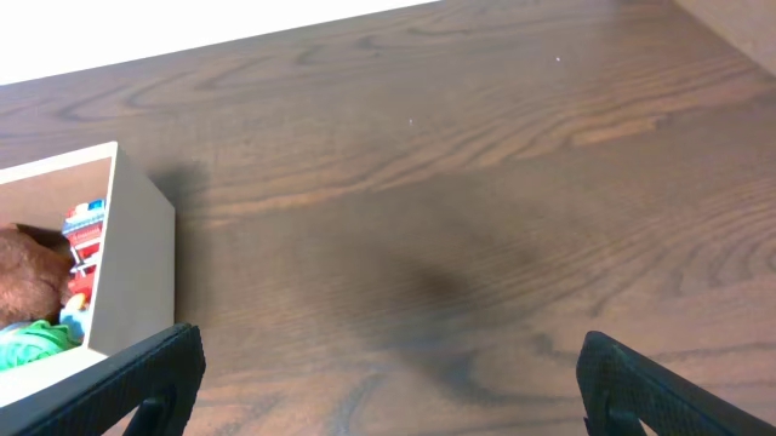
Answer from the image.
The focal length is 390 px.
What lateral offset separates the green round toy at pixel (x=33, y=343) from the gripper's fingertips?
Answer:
Left 9.1 inches.
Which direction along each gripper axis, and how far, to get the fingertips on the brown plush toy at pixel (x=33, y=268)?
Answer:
Left 11.2 inches / down 3.8 inches / forward 7.6 inches.
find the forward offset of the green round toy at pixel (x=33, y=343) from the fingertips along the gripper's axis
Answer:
4.9 inches.
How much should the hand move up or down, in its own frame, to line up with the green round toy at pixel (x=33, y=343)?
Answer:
Down 4.3 inches.
